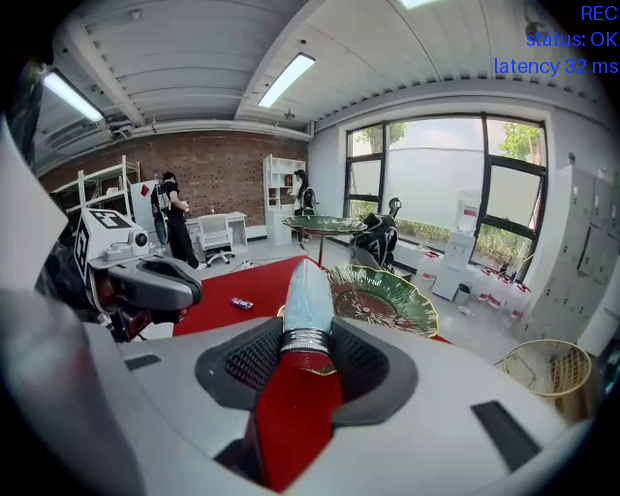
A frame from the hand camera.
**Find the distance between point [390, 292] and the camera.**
The distance from the camera to point [390, 292] is 0.24 metres.

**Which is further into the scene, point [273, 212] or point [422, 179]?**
Comparing point [422, 179] and point [273, 212], the more distant object is point [273, 212].

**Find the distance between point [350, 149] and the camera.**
The camera sees point [350, 149] at a depth of 2.90 metres.

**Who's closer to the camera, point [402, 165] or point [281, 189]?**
From the camera's viewpoint, the closer of point [402, 165] and point [281, 189] is point [402, 165].

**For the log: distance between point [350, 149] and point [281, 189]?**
The 3D distance between point [350, 149] and point [281, 189] comes to 1.85 metres.

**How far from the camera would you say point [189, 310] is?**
From the lens, point [189, 310] is about 0.37 metres away.

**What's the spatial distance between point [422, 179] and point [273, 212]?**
A string stretched from point [422, 179] to point [273, 212] would measure 2.83 metres.

